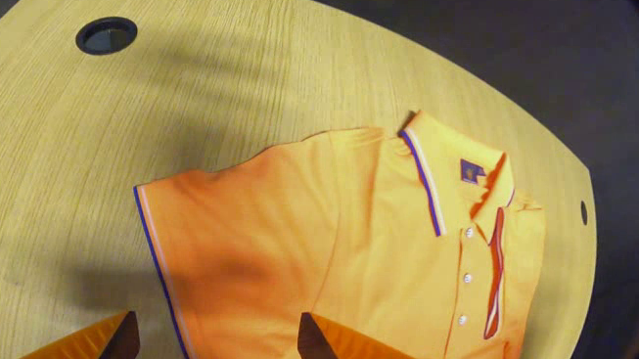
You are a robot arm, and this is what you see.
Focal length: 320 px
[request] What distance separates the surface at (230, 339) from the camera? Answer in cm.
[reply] 16.8
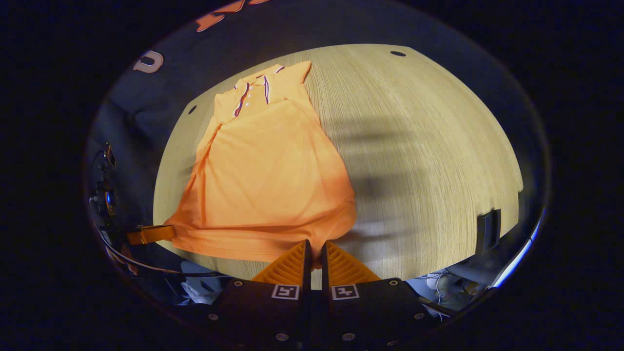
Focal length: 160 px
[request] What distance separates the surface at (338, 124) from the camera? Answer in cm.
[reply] 23.5
